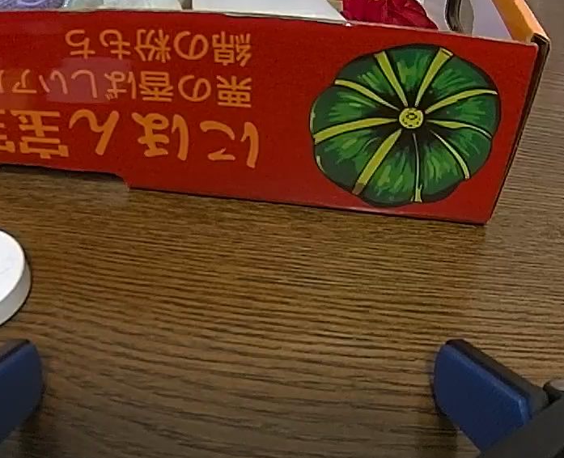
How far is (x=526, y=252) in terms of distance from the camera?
0.20 meters

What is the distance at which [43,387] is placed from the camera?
0.15m

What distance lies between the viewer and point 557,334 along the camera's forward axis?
0.561 ft

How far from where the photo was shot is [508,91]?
169 mm

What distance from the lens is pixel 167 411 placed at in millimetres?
147

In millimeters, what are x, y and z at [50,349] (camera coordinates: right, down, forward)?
(-65, 34, 159)

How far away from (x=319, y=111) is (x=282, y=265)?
4.9 centimetres

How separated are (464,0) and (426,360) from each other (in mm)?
197

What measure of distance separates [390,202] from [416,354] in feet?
0.19

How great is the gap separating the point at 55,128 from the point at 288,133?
8.1 centimetres

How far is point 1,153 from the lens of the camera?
208 millimetres

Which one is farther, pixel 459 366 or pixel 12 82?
pixel 12 82

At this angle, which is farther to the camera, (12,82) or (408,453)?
(12,82)

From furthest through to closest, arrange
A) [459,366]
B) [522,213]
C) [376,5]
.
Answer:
[376,5], [522,213], [459,366]

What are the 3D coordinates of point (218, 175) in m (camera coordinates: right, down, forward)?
(-0.022, -0.018, 0.204)

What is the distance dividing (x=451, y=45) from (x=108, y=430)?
139 mm

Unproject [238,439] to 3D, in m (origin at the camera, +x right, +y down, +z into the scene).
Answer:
(-0.010, 0.052, 0.142)

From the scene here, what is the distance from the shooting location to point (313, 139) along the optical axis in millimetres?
189

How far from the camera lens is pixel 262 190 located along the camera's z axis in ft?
0.68

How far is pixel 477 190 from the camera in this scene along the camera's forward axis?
0.20 m

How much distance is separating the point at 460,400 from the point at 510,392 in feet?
0.08

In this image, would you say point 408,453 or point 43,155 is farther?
point 43,155

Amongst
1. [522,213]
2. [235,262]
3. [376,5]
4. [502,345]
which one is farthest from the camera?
[376,5]
